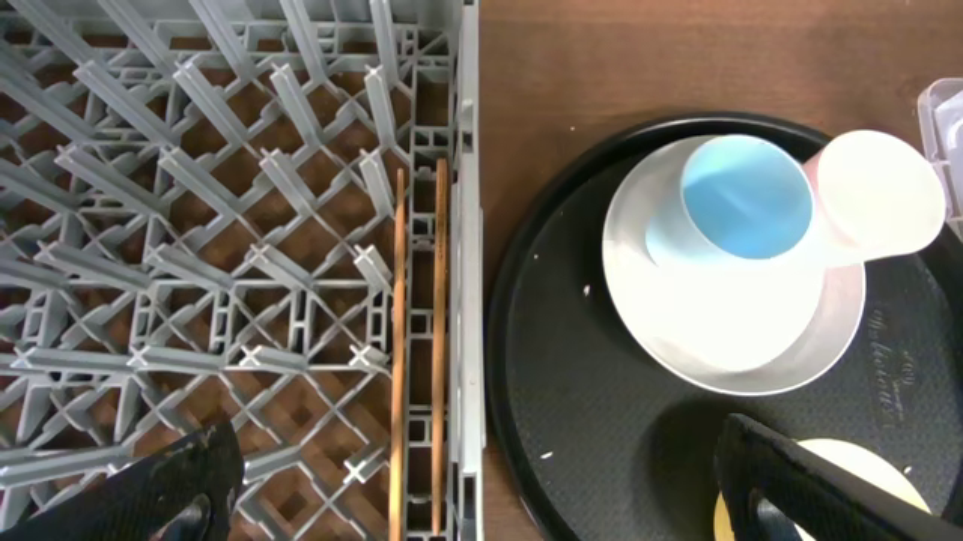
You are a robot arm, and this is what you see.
Q: Seen through the back of a slide of this image, which side holds the blue cup, left or right?
A: left
Q: To back away from the blue cup, should the gripper move toward the right or left side of the image?
A: left
